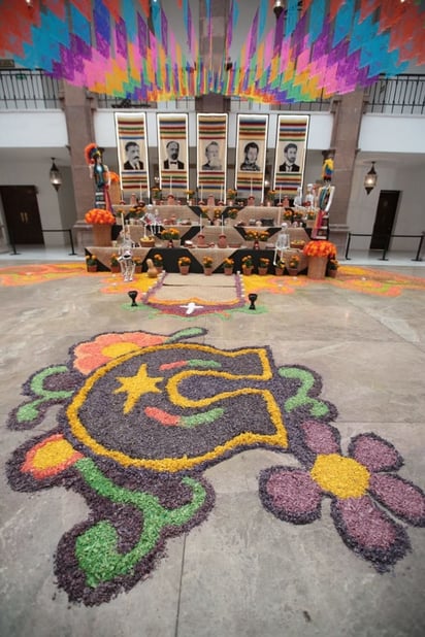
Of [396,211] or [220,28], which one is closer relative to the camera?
[220,28]

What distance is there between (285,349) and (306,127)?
8.62 m

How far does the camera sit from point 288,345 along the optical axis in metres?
3.38

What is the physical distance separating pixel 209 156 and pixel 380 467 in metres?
9.72

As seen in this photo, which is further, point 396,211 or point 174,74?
point 396,211

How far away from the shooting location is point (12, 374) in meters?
2.75

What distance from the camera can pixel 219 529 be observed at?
1444mm

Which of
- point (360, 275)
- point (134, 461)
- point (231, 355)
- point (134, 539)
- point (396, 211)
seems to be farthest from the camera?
point (396, 211)

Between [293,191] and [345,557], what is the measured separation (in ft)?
32.9

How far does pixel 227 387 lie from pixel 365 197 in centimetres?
1274

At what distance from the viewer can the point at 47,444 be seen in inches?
75.7

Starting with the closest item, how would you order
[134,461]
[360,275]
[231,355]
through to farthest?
[134,461] < [231,355] < [360,275]

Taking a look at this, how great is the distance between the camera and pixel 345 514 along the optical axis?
1.50 metres

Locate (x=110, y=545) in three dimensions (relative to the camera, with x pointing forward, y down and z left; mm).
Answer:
(1338, 962, 430)

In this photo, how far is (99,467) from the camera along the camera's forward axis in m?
1.75

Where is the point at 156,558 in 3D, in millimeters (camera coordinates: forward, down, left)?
(1307, 990, 232)

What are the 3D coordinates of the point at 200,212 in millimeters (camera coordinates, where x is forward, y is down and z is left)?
(8484, -2835, 318)

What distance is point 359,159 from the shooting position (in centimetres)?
1068

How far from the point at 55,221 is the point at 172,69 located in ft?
26.6

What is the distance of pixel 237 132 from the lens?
927 cm

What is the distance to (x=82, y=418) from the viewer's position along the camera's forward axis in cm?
215

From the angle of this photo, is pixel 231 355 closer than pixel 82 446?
No

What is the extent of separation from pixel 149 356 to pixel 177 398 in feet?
2.61
